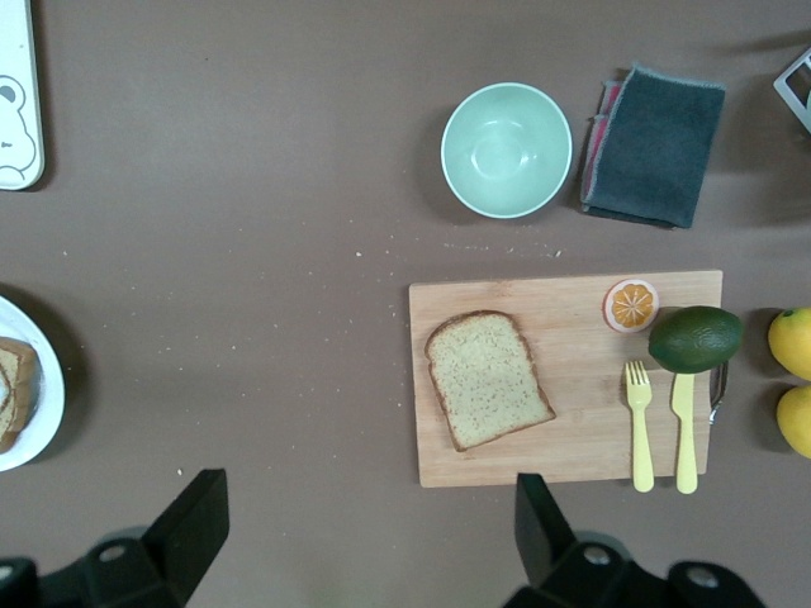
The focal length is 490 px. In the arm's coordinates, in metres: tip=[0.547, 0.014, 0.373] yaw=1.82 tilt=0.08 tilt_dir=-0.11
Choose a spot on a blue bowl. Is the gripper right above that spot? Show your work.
Blue bowl: at (508, 136)
Going straight down, the gripper lands at: (404, 296)
Gap right in the picture ≈ 0.106 m
Gap up in the picture ≈ 0.163 m
Picture right, in the arm's axes = (cos(yaw), sin(yaw)) = (cos(1.82), sin(1.82)) = (-0.247, 0.969)
Picture up, in the arm's axes = (-sin(yaw), cos(yaw)) = (-0.969, -0.247)
Move = gap right × picture right + gap up × picture up = 0.106 × (-0.247, 0.969) + 0.163 × (-0.969, -0.247) = (-0.184, 0.062) m
Target = tip + move = (0.547, 0.014) + (-0.184, 0.062) = (0.363, 0.076) m
Distance to move = √((-0.184)² + 0.062²) = 0.194 m
Lined up (within 0.02 m)? 0.194 ≥ 0.02, so no
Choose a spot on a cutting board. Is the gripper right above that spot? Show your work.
Cutting board: at (581, 355)
Going straight down, the gripper lands at: (404, 296)
Gap right in the picture ≈ 0.189 m
Gap up in the picture ≈ -0.064 m
Picture right, in the arm's axes = (cos(yaw), sin(yaw)) = (cos(1.82), sin(1.82)) = (-0.247, 0.969)
Picture up, in the arm's axes = (-sin(yaw), cos(yaw)) = (-0.969, -0.247)
Move = gap right × picture right + gap up × picture up = 0.189 × (-0.247, 0.969) + (-0.064) × (-0.969, -0.247) = (0.015, 0.199) m
Target = tip + move = (0.547, 0.014) + (0.015, 0.199) = (0.562, 0.213) m
Distance to move = √(0.015² + 0.199²) = 0.200 m
Lined up (within 0.02 m)? 0.200 ≥ 0.02, so no
